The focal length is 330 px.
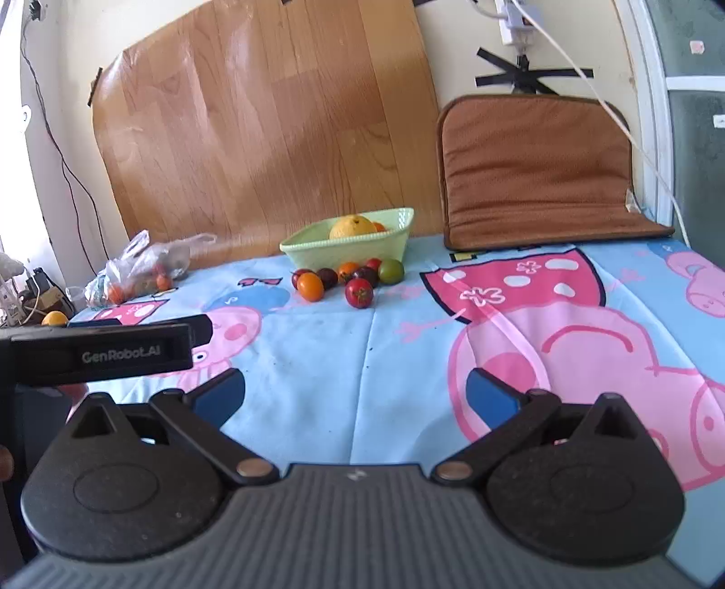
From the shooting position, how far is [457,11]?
1.283 feet

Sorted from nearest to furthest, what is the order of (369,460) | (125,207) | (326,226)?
(369,460)
(326,226)
(125,207)

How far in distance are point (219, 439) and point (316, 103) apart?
1.789ft

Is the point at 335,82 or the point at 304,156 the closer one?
the point at 335,82

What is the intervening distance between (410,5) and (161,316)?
0.613 m

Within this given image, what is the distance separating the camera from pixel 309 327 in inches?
12.63

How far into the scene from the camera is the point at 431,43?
0.428 m

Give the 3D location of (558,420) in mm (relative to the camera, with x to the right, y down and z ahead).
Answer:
(54, 34, 73)

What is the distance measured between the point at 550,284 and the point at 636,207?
369 mm

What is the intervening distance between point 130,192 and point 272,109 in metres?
0.415

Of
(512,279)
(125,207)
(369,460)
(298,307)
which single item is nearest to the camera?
(369,460)

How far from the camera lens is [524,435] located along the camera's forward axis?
6.5 centimetres

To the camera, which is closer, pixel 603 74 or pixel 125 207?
pixel 603 74

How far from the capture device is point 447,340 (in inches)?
9.93

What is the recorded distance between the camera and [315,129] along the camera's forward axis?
0.517 m

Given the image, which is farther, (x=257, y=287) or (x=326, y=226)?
(x=326, y=226)

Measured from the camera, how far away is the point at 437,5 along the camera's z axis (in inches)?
15.43

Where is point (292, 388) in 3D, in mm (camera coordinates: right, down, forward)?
(-46, 72, 242)

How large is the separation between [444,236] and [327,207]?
217 millimetres

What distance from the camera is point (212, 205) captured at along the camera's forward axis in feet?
2.052

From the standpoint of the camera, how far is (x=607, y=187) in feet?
1.470

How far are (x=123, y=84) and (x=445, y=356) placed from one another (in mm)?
809

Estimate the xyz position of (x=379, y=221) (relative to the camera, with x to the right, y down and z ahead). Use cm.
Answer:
(3.9, -11.0, 52.3)
